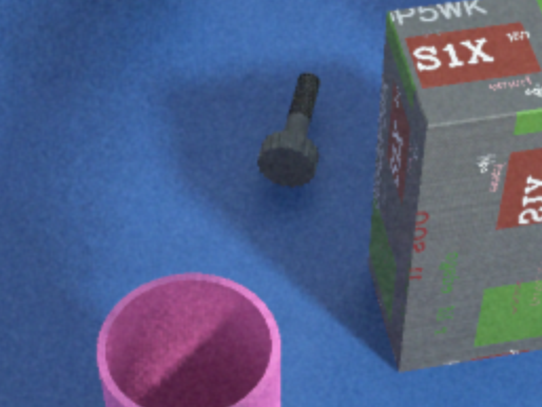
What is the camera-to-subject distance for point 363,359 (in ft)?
2.051

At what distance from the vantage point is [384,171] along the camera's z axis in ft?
1.922

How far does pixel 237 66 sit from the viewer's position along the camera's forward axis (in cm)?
74.6

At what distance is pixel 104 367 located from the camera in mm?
495

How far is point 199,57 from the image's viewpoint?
750 mm

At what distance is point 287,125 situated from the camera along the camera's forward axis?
2.270 ft

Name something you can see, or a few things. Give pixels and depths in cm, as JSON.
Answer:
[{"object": "box", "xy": [509, 169], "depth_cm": 52.5}, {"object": "bolt", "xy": [292, 148], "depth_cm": 66.9}]

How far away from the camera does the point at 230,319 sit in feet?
1.748
